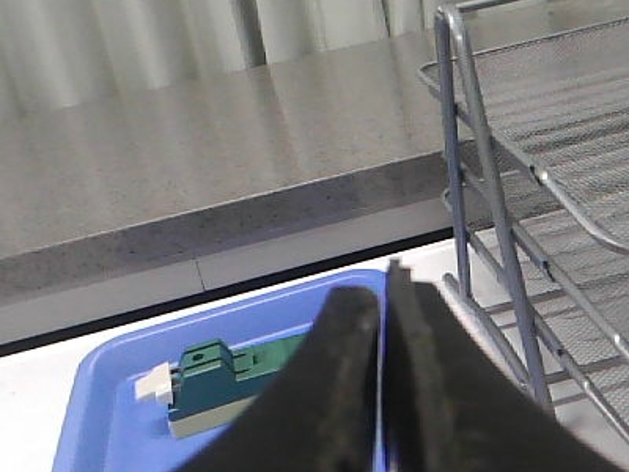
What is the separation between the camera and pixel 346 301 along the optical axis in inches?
4.59

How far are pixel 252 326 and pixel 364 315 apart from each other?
1.870 ft

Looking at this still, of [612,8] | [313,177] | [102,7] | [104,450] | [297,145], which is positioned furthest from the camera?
[102,7]

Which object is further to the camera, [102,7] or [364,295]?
[102,7]

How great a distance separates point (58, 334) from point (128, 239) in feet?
0.389

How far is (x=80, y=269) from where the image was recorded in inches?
28.97

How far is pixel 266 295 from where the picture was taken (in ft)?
2.231

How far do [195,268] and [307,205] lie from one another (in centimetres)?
12.3

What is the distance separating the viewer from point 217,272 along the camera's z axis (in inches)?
30.06

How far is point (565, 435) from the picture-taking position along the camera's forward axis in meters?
0.077

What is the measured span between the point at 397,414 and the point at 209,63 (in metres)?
1.233

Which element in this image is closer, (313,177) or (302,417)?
(302,417)

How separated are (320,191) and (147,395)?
0.251 meters

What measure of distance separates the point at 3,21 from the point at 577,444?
131.7cm

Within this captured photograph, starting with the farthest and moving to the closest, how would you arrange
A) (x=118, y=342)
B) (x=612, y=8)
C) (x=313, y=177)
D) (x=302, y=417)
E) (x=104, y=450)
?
(x=612, y=8), (x=313, y=177), (x=118, y=342), (x=104, y=450), (x=302, y=417)

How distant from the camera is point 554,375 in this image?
0.515 meters

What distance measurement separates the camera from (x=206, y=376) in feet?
1.867

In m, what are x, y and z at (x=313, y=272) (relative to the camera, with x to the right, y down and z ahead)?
(0.000, 0.036, 0.777)

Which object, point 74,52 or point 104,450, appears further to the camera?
point 74,52

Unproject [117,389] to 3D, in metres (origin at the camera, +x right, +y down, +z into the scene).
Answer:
(-0.156, 0.121, 0.653)

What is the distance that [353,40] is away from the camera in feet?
4.185

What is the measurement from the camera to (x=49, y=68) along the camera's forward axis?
1239mm

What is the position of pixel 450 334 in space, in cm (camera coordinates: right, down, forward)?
(1.8, 1.3, 10.1)
